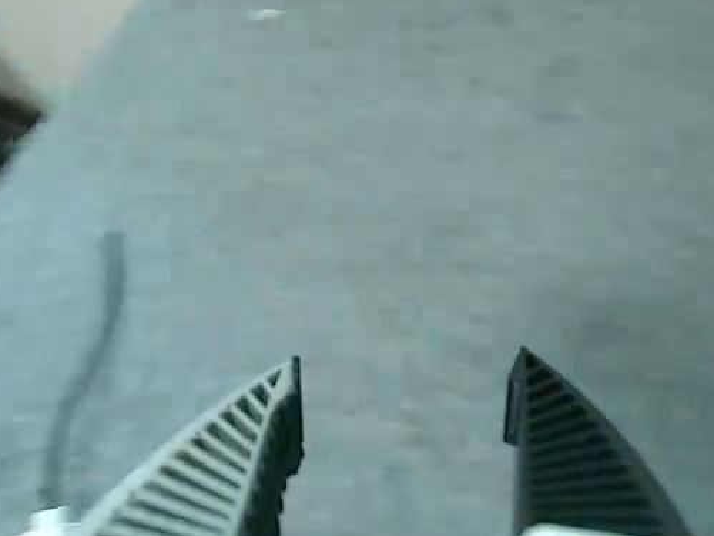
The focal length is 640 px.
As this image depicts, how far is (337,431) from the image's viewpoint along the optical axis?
27.4 centimetres

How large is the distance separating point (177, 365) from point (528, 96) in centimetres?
20.8

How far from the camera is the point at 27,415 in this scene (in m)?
0.296

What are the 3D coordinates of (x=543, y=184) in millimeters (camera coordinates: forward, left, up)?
(295, -86, 39)

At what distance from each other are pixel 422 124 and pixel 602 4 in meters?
0.110

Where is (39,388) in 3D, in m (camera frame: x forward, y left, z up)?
(0.299, 0.145, -0.055)

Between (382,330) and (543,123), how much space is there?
125 millimetres

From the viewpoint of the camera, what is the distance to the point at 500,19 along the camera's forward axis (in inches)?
12.77

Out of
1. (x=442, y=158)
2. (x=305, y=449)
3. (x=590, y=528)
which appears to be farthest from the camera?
(x=442, y=158)

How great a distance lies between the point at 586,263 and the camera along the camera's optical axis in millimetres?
281

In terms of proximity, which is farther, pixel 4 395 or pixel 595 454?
pixel 4 395

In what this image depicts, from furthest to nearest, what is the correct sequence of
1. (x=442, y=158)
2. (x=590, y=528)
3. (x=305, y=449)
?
(x=442, y=158), (x=305, y=449), (x=590, y=528)

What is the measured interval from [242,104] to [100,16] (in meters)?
0.375

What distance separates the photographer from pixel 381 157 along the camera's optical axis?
0.310 metres

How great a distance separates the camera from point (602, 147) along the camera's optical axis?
0.296 m

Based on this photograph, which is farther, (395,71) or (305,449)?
(395,71)

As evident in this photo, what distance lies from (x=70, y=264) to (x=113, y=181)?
0.150 feet

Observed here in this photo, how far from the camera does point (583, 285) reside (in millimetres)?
278

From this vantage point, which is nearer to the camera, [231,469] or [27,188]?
[231,469]

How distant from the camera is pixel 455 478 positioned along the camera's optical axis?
10.33 inches

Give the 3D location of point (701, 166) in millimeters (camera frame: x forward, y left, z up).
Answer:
(287, -156, 46)

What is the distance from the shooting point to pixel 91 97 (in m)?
0.343

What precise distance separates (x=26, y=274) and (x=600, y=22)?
0.308m
